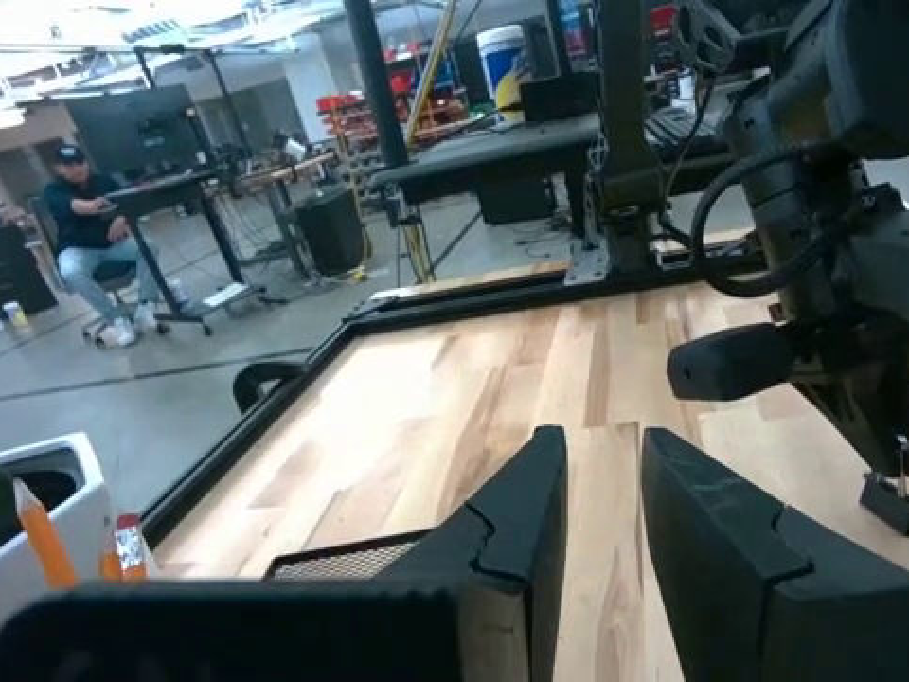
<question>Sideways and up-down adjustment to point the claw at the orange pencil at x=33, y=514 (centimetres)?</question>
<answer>Left 19.3 centimetres, down 7.4 centimetres.</answer>
